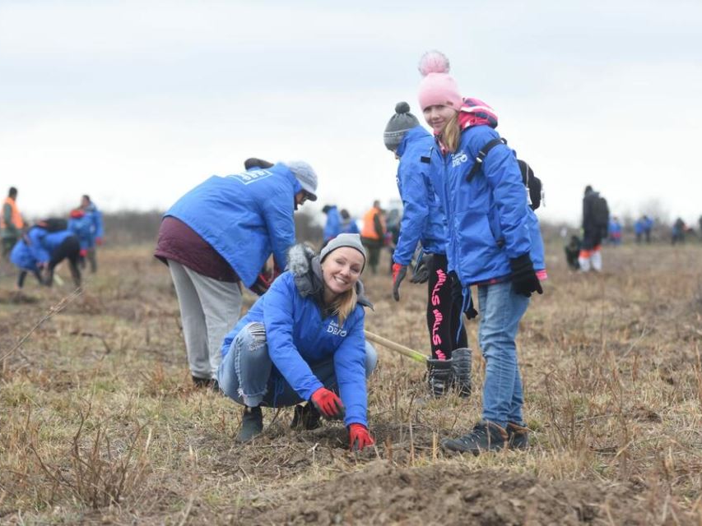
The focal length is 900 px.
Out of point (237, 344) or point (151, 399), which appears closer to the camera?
point (237, 344)

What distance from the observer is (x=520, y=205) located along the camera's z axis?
12.8 ft

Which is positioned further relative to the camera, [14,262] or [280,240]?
[14,262]

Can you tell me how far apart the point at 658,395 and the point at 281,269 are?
8.41ft

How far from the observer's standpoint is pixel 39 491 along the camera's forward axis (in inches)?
137

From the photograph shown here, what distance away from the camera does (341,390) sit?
4.18m

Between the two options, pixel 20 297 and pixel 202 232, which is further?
pixel 20 297

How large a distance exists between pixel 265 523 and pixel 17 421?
220cm

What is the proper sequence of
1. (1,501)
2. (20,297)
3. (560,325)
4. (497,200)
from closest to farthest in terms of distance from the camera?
(1,501) < (497,200) < (560,325) < (20,297)

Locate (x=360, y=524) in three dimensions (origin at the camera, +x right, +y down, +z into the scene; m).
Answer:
(0.03, 0.83, 2.84)

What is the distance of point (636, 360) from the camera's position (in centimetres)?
560

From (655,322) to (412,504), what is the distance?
6674 mm

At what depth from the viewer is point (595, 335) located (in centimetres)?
815

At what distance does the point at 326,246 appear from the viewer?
4251mm

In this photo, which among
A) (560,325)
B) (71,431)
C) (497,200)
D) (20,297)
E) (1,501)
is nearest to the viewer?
(1,501)

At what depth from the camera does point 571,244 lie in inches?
765

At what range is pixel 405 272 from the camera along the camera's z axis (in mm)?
5619

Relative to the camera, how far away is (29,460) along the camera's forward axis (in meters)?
3.81

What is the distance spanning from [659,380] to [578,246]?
14.2 m

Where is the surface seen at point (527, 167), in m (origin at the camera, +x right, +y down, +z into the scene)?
(0.85, -0.46, 4.30)

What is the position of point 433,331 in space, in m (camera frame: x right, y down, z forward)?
(0.53, 0.44, 5.75)

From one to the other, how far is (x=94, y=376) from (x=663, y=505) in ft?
14.5

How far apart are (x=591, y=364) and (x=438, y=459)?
2.37 metres
